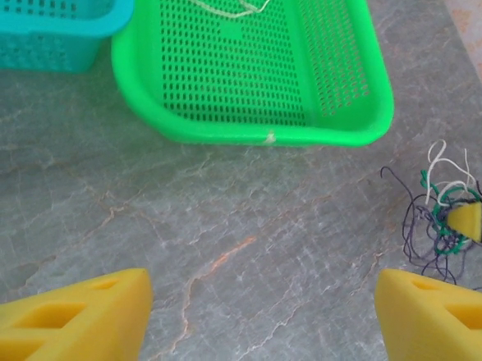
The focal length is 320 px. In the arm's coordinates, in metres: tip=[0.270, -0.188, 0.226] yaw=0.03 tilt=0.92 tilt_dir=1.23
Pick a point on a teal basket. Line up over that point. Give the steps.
Teal basket: at (59, 11)
Going straight down, the gripper lands at: (157, 292)
Error right in the picture ≈ -0.124 m
Error up in the picture ≈ 0.257 m
Picture right, in the arm's axes = (cos(yaw), sin(yaw)) = (cos(0.03), sin(0.03)) = (1.000, 0.030)
Picture up, in the arm's axes = (-sin(yaw), cos(yaw)) = (-0.030, 1.000)
Move = error right * picture right + error up * picture up = -0.124 * (1.000, 0.030) + 0.257 * (-0.030, 1.000) = (-0.132, 0.253) m
Target = tip + move = (0.270, -0.188) + (-0.132, 0.253) = (0.138, 0.065) m
Length of the move = sqrt((-0.132)^2 + 0.253^2) = 0.285 m
Lined up to begin with (within 0.02 m)? 0.285 >= 0.02, so no
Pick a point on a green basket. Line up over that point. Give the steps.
Green basket: at (291, 74)
Going straight down, the gripper lands at: (157, 292)
Error right in the picture ≈ 0.136 m
Error up in the picture ≈ 0.261 m
Picture right, in the arm's axes = (cos(yaw), sin(yaw)) = (cos(0.03), sin(0.03)) = (1.000, 0.030)
Picture up, in the arm's axes = (-sin(yaw), cos(yaw)) = (-0.030, 1.000)
Move = error right * picture right + error up * picture up = 0.136 * (1.000, 0.030) + 0.261 * (-0.030, 1.000) = (0.128, 0.265) m
Target = tip + move = (0.270, -0.188) + (0.128, 0.265) = (0.398, 0.077) m
Length of the move = sqrt(0.128^2 + 0.265^2) = 0.294 m
Lined up to begin with (within 0.02 m)? 0.294 >= 0.02, so no
